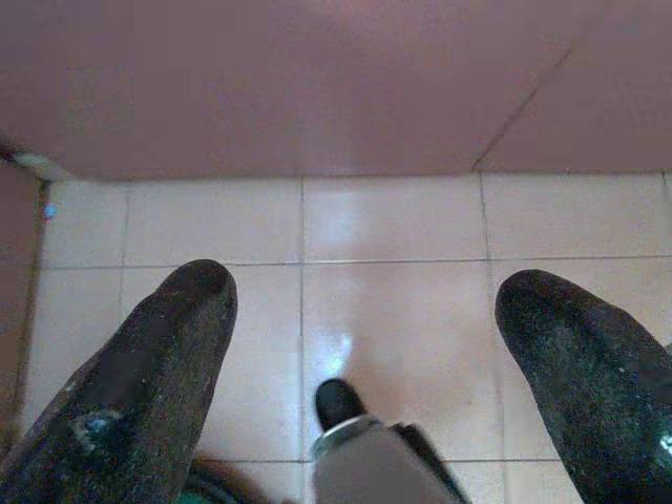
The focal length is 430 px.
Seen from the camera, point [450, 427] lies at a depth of 24.3 inches.
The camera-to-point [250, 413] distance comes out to 24.7 inches.
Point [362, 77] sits 15.9 inches from the camera.
